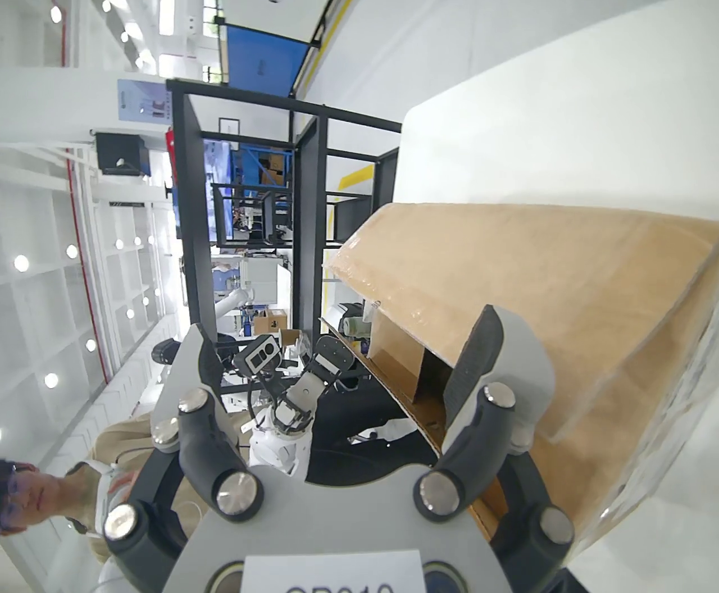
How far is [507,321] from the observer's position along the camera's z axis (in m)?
0.09

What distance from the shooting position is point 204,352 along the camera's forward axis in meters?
0.10

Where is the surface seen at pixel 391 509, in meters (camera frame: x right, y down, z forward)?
(0.008, 0.046, 0.058)

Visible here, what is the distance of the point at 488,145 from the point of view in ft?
1.29

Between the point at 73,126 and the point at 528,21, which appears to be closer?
the point at 528,21

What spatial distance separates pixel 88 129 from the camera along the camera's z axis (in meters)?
2.71

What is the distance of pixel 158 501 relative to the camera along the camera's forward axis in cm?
6.6

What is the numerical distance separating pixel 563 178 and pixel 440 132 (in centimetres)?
26.0

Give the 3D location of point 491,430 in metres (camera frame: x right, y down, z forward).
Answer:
(0.035, 0.034, 0.066)

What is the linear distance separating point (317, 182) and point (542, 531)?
78.0 cm

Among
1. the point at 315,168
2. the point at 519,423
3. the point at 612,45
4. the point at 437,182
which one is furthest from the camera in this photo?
the point at 315,168

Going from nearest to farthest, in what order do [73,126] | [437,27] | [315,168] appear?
1. [315,168]
2. [437,27]
3. [73,126]

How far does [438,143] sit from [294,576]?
0.58 metres

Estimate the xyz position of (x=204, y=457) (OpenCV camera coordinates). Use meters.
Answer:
(-0.036, 0.040, 0.066)

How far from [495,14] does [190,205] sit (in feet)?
4.67

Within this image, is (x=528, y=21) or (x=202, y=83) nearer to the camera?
(x=202, y=83)

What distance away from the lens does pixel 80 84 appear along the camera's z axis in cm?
255.2

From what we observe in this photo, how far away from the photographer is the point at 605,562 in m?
0.27

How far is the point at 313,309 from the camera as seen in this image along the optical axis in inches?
31.42

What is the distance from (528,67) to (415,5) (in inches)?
70.84

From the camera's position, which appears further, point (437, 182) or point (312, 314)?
point (312, 314)

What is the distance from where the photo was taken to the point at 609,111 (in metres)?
0.25
